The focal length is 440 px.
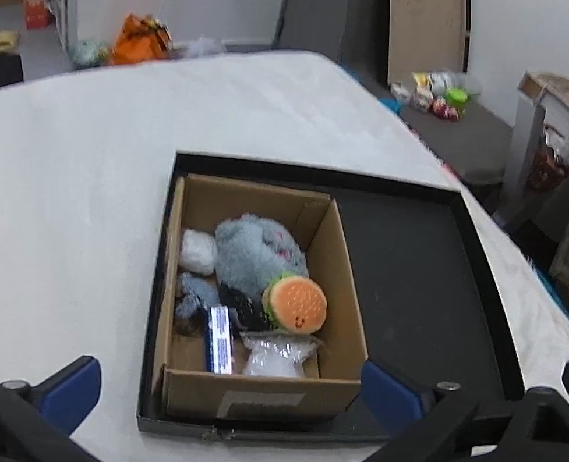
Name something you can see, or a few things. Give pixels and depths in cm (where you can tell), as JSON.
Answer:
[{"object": "blue-edged packet", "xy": [220, 347], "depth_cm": 31.9}, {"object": "burger plush", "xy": [296, 304], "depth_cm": 35.1}, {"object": "grey plush toy", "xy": [258, 254], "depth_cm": 37.6}, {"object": "open cardboard box", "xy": [345, 277], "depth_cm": 36.3}, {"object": "shallow black tray", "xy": [418, 289], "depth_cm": 49.9}, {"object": "clear crinkled bag", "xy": [275, 362]}]

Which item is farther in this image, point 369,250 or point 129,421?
point 369,250

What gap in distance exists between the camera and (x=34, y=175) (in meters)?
0.487

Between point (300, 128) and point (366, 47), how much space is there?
423 mm

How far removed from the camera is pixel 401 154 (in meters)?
0.691

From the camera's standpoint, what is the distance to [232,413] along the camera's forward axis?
312 mm

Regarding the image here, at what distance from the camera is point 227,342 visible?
32.3 cm

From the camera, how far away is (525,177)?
773mm

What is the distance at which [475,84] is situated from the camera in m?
1.061

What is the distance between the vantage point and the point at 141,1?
140.2 centimetres

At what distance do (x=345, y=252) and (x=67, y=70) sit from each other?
1.545 meters

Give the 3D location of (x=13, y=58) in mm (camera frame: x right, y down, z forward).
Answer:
(-844, -574, 1115)

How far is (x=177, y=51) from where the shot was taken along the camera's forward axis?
1.534 m

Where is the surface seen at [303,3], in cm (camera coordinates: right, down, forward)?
(10.4, -94.9, 163.9)

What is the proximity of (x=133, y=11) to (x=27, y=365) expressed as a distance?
1.481m

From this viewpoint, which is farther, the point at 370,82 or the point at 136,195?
the point at 370,82

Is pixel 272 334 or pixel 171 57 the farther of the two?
pixel 171 57

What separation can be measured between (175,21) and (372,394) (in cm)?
171.6
